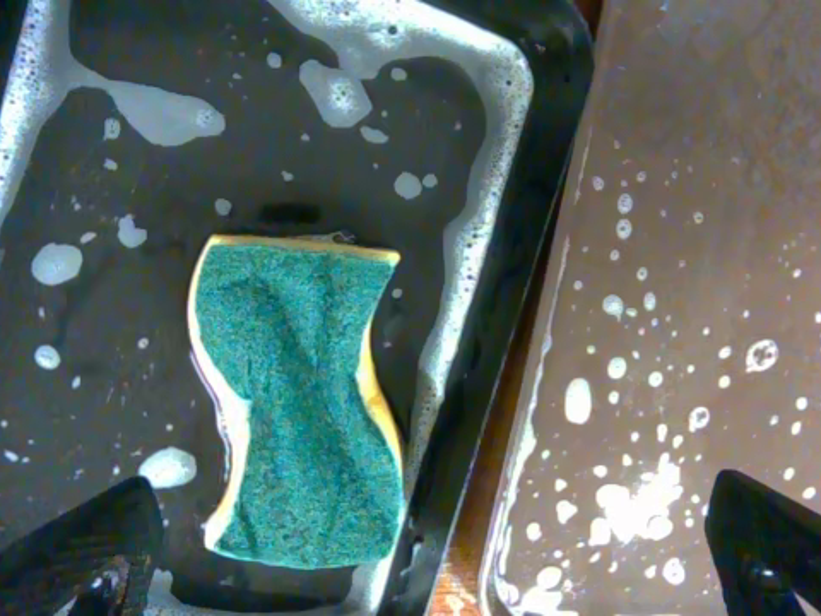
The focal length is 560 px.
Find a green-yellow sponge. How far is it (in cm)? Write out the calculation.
Location: (300, 402)
Edges: (292, 238), (301, 568)
Apparent size = sqrt((301 - 292)^2 + (568 - 238)^2) = 330 px
Real size ≈ 12.1 cm
Distance = focal length * real size / apparent size = 560 * 12.1 / 330 = 20.5 cm
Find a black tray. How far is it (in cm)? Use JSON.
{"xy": [112, 325], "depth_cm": 20.1}
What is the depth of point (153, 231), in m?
0.201
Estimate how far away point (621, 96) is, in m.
0.244
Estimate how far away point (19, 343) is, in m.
0.195
